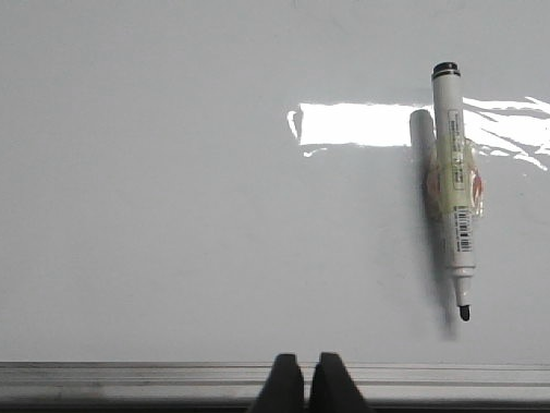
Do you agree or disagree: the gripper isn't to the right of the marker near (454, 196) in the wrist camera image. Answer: agree
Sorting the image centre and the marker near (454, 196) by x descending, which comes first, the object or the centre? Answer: the object
